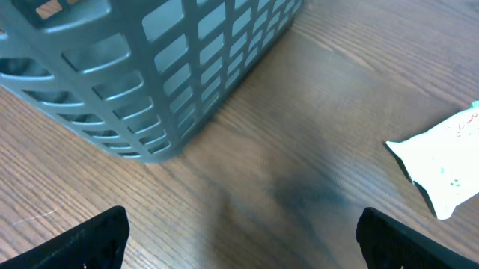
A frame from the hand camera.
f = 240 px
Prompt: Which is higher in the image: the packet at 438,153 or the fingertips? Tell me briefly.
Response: The packet at 438,153 is higher in the image.

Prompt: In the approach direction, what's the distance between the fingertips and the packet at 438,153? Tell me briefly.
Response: 5.5 inches in the pointing direction.

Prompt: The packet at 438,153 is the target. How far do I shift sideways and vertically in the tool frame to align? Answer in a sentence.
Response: Go 7.8 inches to the right and 2.0 inches down.

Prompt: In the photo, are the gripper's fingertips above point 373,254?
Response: Yes.

